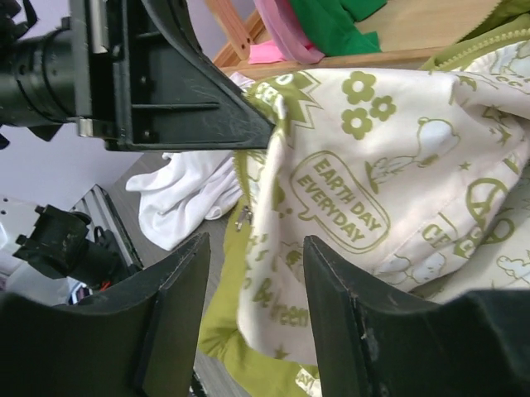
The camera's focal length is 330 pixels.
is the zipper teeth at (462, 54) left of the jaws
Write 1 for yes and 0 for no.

0

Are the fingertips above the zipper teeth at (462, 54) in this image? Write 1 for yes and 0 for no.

0

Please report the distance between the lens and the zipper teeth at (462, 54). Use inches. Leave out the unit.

8.9

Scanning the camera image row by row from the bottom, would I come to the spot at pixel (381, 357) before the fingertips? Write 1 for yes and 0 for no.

1

